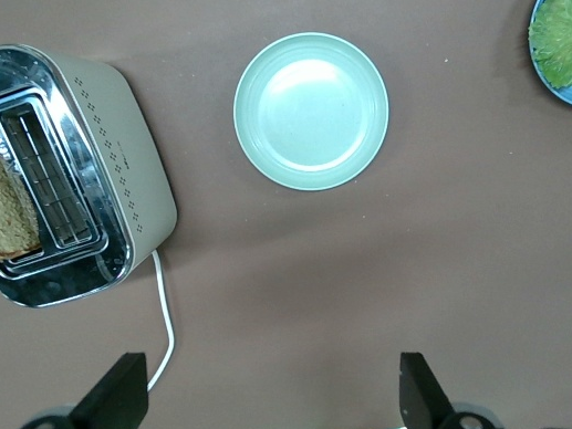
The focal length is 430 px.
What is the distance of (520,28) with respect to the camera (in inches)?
21.02

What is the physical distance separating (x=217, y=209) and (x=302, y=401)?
0.331 meters

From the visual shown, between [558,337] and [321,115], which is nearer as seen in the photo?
[321,115]

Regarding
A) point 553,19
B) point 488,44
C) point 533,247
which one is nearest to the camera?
point 553,19

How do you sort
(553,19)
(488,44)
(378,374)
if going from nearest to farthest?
1. (553,19)
2. (488,44)
3. (378,374)

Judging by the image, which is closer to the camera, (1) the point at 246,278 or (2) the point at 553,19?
(2) the point at 553,19

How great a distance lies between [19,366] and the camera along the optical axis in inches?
26.68

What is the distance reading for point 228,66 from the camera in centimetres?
55.9

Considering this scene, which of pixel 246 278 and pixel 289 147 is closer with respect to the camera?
pixel 289 147

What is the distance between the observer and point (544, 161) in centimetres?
57.4

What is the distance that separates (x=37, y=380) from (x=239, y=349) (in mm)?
320

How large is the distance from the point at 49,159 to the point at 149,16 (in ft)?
0.791

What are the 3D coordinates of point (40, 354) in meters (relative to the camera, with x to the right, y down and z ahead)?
(-0.374, 0.213, 0.671)

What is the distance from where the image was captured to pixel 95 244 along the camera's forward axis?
1.417ft

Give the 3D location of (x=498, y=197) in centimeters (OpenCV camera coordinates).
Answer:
(29.8, -2.4, 58.8)

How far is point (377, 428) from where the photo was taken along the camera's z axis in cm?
68.4

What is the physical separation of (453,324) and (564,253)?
19.1 cm

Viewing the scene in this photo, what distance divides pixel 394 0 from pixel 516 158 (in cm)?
26.9

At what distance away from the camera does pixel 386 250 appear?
612mm

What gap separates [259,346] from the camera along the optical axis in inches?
25.82

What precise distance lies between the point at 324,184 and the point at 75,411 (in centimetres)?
47.7

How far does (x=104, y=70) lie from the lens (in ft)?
1.675

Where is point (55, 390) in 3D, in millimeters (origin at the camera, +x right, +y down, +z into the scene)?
(-358, 274, 686)
